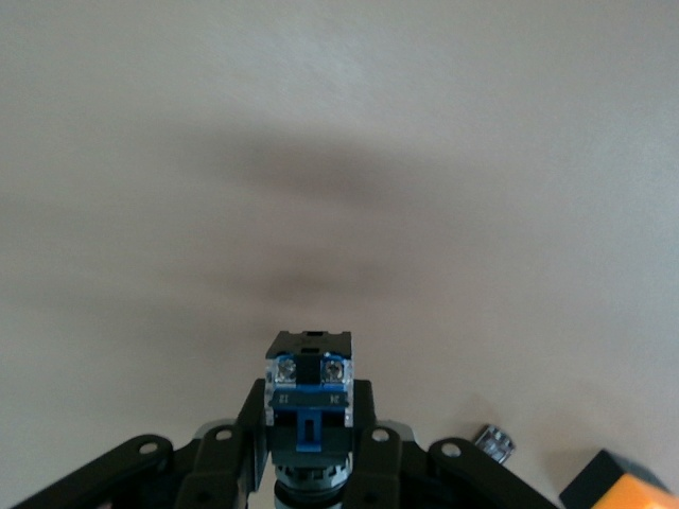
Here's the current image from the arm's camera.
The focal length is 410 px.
further back: the point at <93, 122> or the point at <223, 312>:
The point at <223, 312>
the point at <367, 86> distance to camera:
0.288 m
farther object (the point at <181, 210> | the point at <474, 328>):
The point at <474, 328>
lens-to-point at <77, 163> distance:
0.296 m
